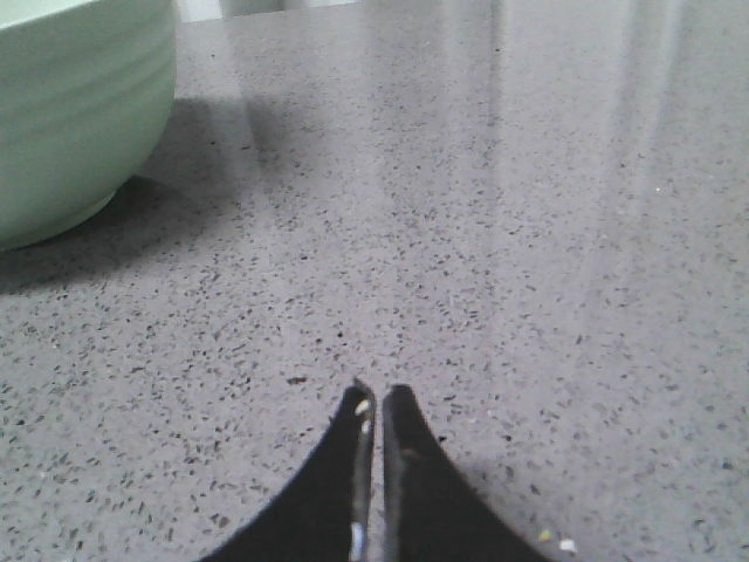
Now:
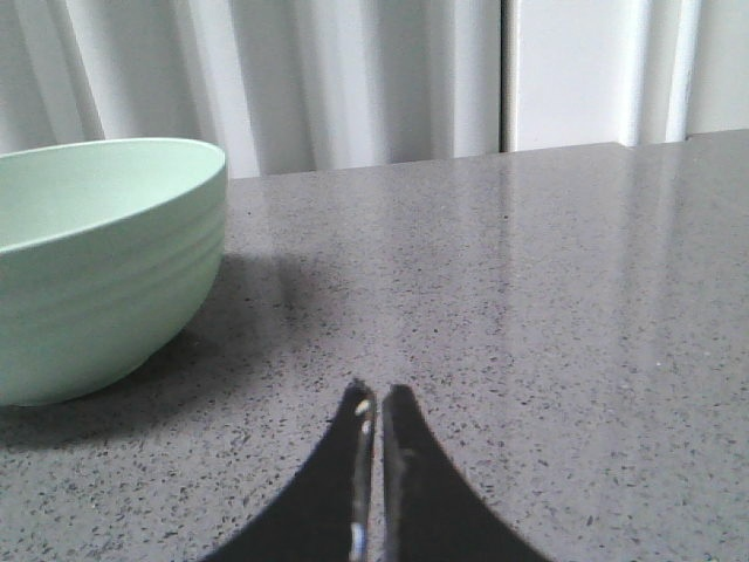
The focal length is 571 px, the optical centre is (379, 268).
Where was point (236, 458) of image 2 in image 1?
[206, 296]
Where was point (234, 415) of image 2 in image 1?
[202, 255]
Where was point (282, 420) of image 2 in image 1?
[254, 259]
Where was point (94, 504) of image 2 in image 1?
[55, 344]
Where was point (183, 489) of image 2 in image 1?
[149, 327]
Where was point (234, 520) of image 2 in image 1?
[204, 355]
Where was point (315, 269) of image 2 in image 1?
[286, 111]
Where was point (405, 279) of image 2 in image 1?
[385, 117]
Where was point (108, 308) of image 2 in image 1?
[42, 134]
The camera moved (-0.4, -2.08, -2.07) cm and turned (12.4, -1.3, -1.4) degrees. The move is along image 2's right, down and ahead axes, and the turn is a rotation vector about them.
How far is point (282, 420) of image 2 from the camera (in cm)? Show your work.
In image 1: (254, 259)
Lens distortion: small
With the camera's turn undone = (254, 259) rotated by (-12.4, 1.3, 1.4) degrees = (264, 381)
Disparity in y = 381 - 420 = -39 px
Pixels from centre = 381 - 268 = 113 px
Depth = (focal length * move down - pixels from centre * move ahead) / disparity = (571 * (-2.08) - 113 * (-2.07)) / (-39) = (-1187.68 - (-233.91)) / (-39) = -953.77 / (-39) = 24.5 cm
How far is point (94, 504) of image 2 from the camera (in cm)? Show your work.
In image 1: (55, 344)
Lens distortion: small
With the camera's turn undone = (55, 344) rotated by (-12.4, 1.3, 1.4) degrees = (52, 465)
Disparity in x = 52 - 94 = -42 px
Pixels from centre = 52 - 379 = -327 px
Depth = (focal length * move right - pixels from centre * move ahead) / disparity = (571 * (-0.4) - (-327) * (-2.07)) / (-42) = (-228.4 - 676.89) / (-42) = -905.29 / (-42) = 21.6 cm
